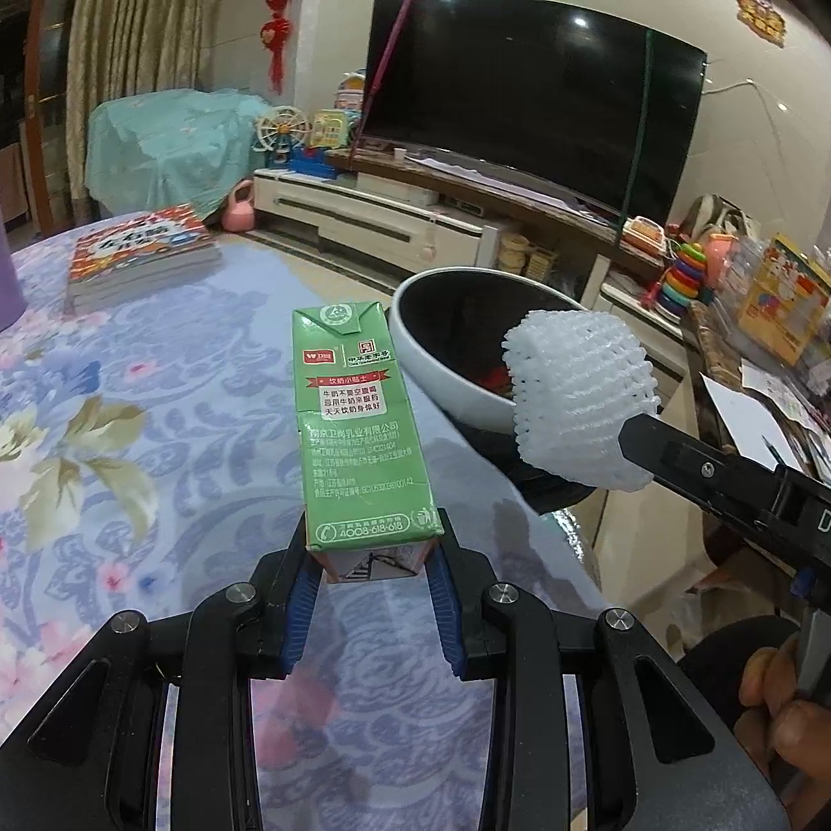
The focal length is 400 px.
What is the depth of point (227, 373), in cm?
23.9
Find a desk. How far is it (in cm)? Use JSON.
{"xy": [70, 448], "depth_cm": 18.4}
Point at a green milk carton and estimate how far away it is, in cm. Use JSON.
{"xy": [358, 435], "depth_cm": 10.0}
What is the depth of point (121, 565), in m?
0.148
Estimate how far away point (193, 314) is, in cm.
29.3
